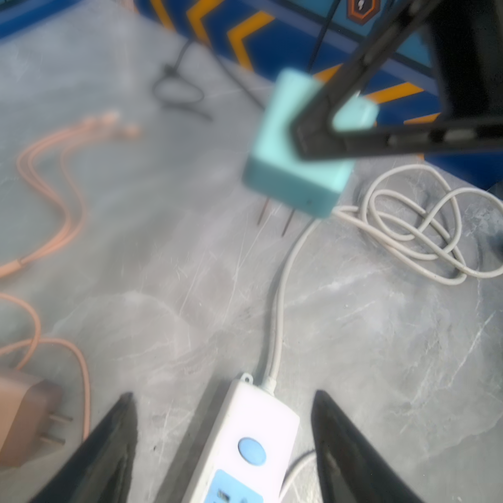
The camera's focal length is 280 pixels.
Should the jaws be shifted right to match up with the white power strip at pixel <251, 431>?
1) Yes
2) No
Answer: 1
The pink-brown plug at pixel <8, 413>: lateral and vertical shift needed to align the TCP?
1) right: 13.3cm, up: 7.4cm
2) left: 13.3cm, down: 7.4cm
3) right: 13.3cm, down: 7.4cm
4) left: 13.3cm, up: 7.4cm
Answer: 2
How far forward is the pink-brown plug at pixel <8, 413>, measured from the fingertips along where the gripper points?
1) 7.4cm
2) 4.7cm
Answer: 2
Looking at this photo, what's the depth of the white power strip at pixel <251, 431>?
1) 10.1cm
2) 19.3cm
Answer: 2
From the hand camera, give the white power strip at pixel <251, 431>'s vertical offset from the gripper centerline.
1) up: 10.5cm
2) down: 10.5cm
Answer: 2
